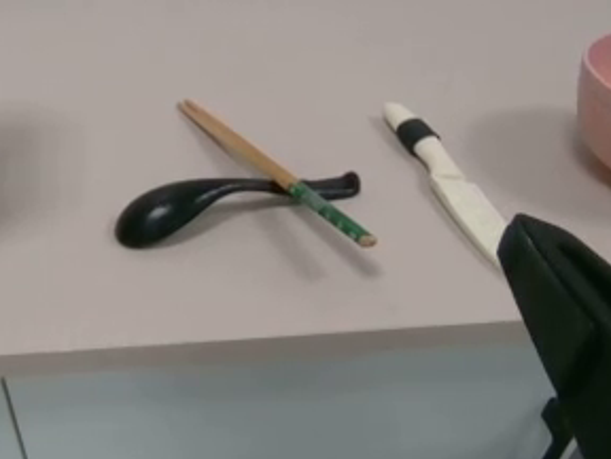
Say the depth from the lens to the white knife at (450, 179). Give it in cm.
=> approximately 49.2cm
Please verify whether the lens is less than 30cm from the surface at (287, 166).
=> no
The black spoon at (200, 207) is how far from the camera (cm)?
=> approximately 42.5cm
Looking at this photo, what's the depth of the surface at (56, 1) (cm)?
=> approximately 72.4cm
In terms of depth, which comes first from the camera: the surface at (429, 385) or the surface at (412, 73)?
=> the surface at (429, 385)
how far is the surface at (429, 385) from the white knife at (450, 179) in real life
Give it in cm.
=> approximately 14.1cm
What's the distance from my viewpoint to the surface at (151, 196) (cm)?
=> approximately 41.9cm
